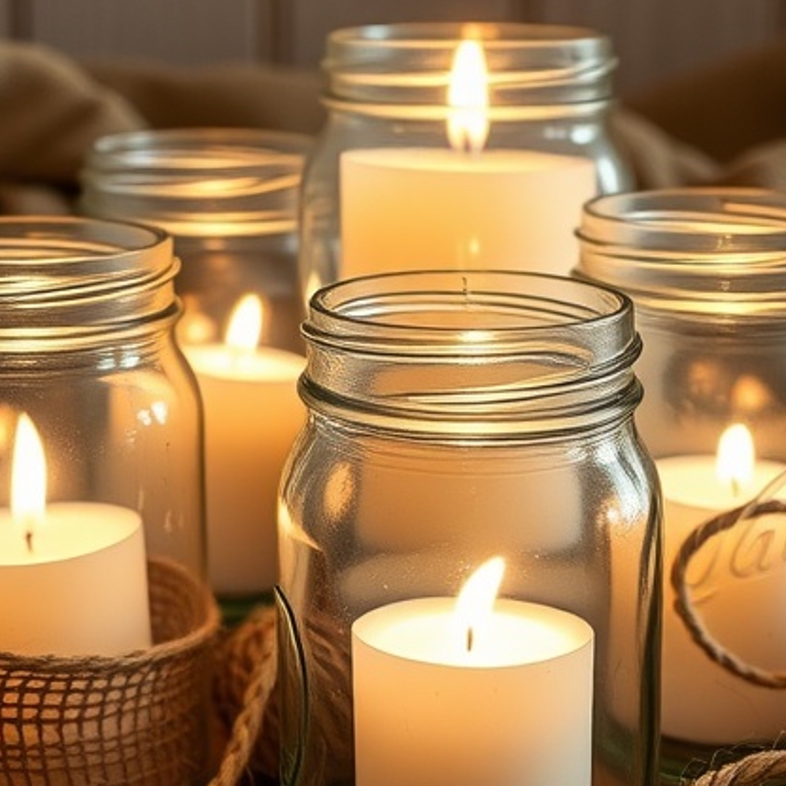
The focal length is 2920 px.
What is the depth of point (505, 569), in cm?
68.2
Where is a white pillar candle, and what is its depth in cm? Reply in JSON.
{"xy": [473, 758], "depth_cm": 65.4}
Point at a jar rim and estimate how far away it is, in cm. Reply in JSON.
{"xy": [473, 348], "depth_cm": 66.2}
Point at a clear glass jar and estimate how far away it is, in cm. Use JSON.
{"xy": [499, 684], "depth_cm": 65.1}
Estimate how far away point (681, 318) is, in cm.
77.2
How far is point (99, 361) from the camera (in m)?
0.739
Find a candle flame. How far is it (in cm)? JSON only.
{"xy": [27, 478], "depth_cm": 73.0}
